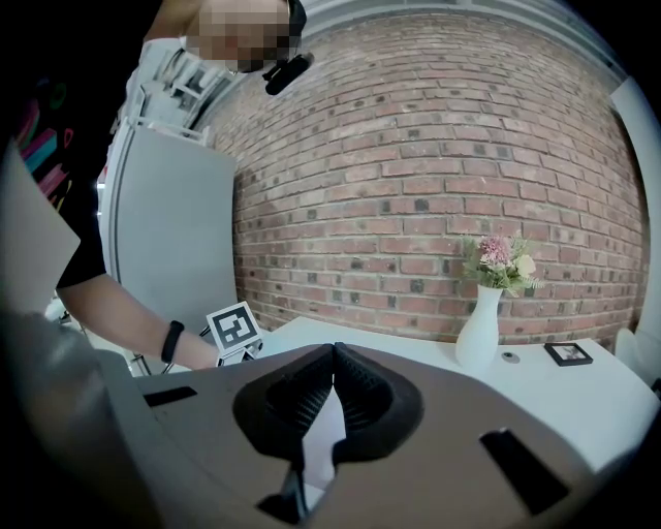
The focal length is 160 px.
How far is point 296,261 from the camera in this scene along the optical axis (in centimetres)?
61.8

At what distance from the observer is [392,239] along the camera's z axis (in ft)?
1.481

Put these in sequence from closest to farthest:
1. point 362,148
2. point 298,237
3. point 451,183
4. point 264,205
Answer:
point 451,183, point 362,148, point 298,237, point 264,205

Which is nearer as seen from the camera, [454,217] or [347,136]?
[454,217]

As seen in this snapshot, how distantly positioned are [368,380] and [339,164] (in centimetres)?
59.6

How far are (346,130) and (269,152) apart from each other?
401 millimetres

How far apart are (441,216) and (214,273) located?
0.914m

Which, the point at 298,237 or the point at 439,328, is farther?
the point at 298,237

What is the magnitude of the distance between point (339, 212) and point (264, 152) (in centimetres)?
54.1

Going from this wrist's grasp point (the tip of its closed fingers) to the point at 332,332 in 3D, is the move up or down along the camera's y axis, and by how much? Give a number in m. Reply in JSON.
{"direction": "down", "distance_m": 0.180}

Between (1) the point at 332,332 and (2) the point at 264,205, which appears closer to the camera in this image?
(1) the point at 332,332

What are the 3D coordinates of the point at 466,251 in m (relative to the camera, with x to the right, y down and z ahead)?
(0.380, -0.043, 0.365)

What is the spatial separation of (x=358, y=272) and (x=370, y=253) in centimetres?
7.3

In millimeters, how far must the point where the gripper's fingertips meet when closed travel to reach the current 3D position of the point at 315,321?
524

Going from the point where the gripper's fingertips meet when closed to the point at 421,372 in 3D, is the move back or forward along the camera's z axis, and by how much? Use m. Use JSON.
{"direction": "back", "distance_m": 0.046}

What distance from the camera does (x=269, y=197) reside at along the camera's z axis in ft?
2.130

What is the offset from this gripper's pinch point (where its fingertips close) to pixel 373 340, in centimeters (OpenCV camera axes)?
(13.6, 18.5, 36.0)

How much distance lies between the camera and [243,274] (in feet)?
2.630

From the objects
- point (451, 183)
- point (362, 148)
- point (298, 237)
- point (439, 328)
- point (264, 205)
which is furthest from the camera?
point (264, 205)

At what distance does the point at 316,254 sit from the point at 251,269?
0.414 metres

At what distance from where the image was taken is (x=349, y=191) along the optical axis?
49.0 centimetres

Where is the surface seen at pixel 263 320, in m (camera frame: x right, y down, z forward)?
(-0.372, 0.291, 0.768)

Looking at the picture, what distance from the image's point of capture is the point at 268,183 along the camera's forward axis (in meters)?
0.645

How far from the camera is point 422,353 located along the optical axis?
0.380m

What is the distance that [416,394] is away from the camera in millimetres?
45

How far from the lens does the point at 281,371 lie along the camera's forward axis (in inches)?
2.48

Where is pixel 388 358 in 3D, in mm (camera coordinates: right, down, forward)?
(33, 54, 81)
